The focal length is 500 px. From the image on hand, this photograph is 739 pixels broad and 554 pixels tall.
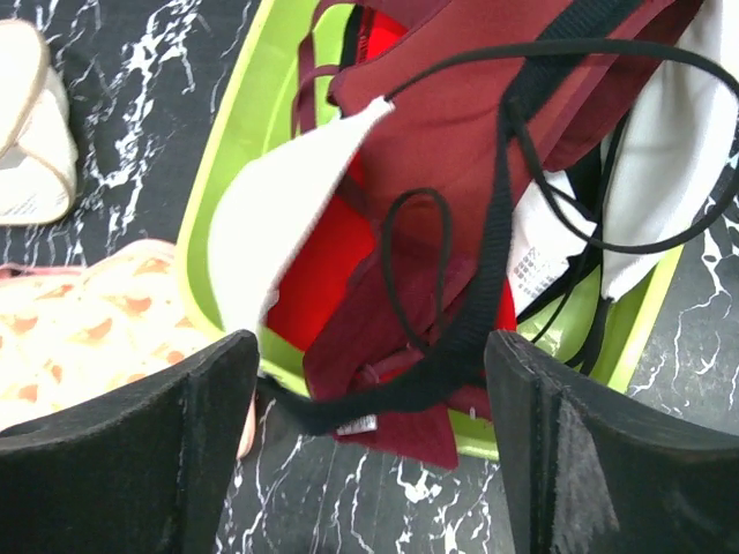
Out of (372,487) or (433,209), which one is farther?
(372,487)

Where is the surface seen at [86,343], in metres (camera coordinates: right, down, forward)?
(-0.221, 0.052, 0.400)

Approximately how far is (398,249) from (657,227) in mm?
112

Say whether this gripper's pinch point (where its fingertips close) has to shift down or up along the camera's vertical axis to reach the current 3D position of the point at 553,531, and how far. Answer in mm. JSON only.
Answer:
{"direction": "down", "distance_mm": 30}

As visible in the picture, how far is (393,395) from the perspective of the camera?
215 millimetres

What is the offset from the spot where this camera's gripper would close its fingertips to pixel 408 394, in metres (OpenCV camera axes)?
(0.016, 0.031, 0.064)

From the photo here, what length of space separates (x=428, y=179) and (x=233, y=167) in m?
0.164

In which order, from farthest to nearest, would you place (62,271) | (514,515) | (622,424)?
1. (62,271)
2. (514,515)
3. (622,424)

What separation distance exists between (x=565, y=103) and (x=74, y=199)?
16.98 inches

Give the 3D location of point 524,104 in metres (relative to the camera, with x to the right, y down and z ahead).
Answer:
(0.060, -0.067, 0.190)

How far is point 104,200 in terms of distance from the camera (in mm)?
452

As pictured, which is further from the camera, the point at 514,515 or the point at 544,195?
the point at 544,195

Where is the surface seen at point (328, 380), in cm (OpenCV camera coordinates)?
(-1.9, 4.8, 23.6)

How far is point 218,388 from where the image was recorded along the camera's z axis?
11.8 cm

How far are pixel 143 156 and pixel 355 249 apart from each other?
0.935 ft

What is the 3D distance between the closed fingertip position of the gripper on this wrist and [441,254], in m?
0.078

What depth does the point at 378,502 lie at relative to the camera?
0.336 meters

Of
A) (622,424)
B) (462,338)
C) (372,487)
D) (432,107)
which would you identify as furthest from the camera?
(372,487)

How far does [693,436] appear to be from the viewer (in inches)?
2.52

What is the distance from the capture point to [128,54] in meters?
0.471

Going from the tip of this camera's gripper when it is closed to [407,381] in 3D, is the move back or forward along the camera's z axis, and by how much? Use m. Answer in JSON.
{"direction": "forward", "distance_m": 0.064}

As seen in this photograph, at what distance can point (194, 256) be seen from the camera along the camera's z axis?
0.322m

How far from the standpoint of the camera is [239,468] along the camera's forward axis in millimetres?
372

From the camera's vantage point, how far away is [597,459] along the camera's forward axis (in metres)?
0.073

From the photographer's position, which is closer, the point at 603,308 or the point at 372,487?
the point at 603,308

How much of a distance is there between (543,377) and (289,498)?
0.305 metres

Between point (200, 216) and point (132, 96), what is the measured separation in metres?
0.214
